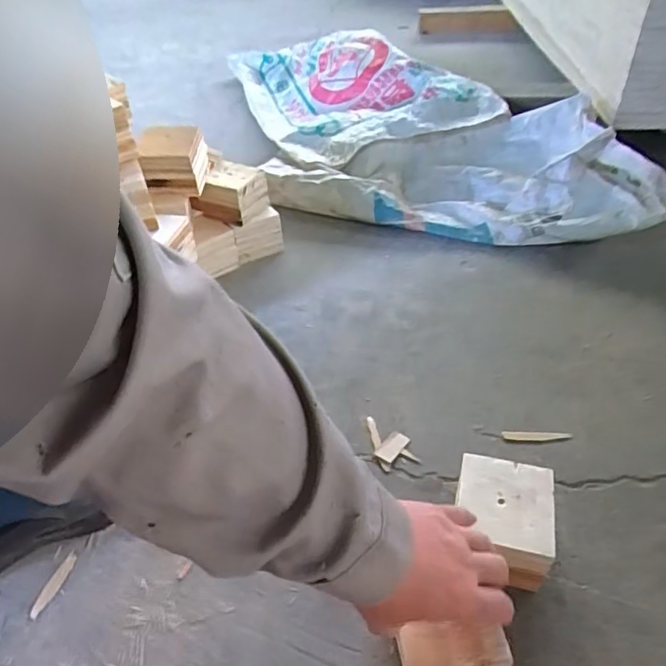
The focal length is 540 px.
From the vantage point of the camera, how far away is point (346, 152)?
1319 mm

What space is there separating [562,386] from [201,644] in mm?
565

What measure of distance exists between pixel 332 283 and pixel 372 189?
0.889 ft

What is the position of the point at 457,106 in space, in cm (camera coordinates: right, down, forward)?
(34.4, -62.6, 150.6)

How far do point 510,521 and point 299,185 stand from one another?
0.861 meters

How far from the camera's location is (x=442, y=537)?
42.8 cm

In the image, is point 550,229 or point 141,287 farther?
point 550,229

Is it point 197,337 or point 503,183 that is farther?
point 503,183

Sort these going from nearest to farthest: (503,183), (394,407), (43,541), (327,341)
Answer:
(43,541), (394,407), (327,341), (503,183)

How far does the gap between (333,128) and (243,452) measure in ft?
4.117

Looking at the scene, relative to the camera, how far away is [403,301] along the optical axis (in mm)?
932

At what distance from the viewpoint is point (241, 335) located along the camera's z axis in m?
0.306

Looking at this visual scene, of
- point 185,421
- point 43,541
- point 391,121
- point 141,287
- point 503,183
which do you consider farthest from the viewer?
point 391,121

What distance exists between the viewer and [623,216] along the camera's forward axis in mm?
1020

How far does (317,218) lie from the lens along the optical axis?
1.167 m

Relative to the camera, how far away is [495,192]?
1240 millimetres

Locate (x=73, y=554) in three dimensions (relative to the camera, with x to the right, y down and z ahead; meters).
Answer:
(-0.281, 0.240, 0.590)

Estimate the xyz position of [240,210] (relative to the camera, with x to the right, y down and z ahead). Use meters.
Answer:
(-0.163, -0.218, 0.964)

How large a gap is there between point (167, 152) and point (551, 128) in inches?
38.12

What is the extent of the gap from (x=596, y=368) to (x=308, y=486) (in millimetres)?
623

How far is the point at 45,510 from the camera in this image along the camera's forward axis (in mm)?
547

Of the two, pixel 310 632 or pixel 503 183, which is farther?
pixel 503 183

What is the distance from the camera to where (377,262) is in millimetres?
1032
